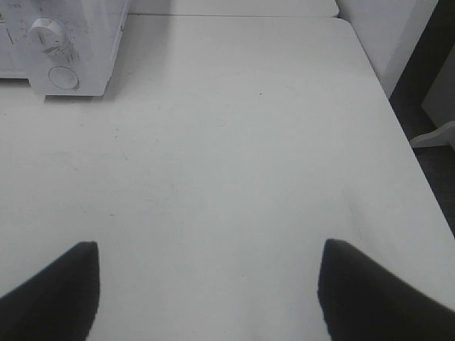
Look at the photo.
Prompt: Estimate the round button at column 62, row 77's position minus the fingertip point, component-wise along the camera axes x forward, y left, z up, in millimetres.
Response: (371, 188, 149)

